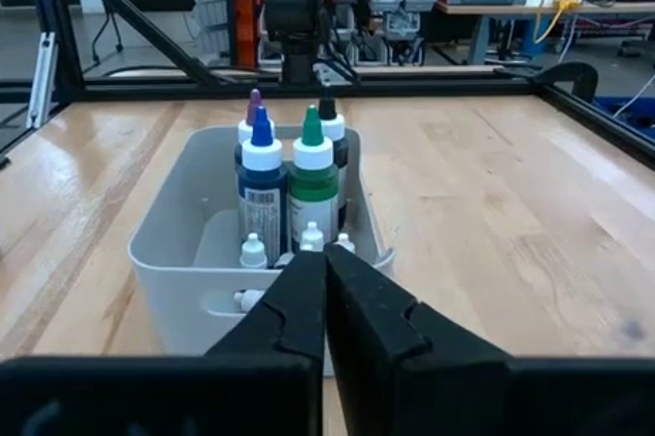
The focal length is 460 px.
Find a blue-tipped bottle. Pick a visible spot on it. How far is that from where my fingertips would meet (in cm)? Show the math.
Where the fingertips would meet: at (323, 261), depth ≈ 10.9 cm
Blue-tipped bottle: at (262, 171), depth ≈ 31.0 cm
Ahead = object depth − fingertip depth = 31.0 − 10.9 = 20.1 cm
Right of the fingertips ≈ -2.2 cm
Down from the fingertips ≈ -2.6 cm
Total distance = √(ahead² + right² + down²) = √(20.1² + (-2.2)² + (-2.6)²) = 20.4 cm
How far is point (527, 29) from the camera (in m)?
3.480
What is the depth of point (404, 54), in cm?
224.0
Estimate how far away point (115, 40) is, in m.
4.875
